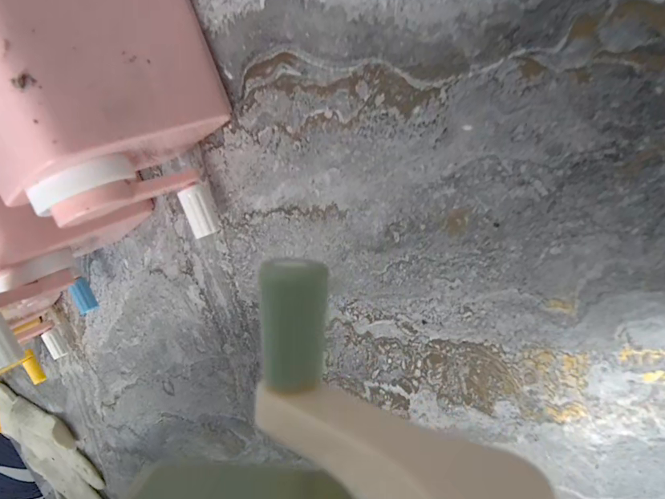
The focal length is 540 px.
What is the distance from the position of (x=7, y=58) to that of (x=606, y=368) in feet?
0.631

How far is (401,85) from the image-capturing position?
17.0cm

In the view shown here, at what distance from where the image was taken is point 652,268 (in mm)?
137

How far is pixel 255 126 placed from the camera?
0.217 m

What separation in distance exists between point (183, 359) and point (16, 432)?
0.382 meters

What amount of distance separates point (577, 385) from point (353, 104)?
0.361ft

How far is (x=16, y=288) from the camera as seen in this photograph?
23.5 cm

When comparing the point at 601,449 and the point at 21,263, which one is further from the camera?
the point at 21,263

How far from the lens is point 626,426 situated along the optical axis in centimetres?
15.3

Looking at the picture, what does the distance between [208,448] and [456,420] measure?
7.68 inches

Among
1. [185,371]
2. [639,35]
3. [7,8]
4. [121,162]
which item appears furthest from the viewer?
[185,371]

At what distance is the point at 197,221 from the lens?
0.756 ft

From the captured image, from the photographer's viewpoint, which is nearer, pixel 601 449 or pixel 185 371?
pixel 601 449

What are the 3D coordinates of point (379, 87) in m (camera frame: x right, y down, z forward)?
(0.015, -0.047, 0.176)

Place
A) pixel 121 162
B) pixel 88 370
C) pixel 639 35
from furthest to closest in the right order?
pixel 88 370
pixel 121 162
pixel 639 35

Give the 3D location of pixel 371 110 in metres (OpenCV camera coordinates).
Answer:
(0.013, -0.041, 0.180)

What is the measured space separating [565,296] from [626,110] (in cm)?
5.0

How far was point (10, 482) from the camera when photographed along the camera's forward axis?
706mm

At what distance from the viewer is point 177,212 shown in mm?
271

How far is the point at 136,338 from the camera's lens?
34.6 cm

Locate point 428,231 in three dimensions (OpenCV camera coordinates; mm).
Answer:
(32, -5, 179)

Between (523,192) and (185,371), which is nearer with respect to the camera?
(523,192)

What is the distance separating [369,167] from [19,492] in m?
0.748
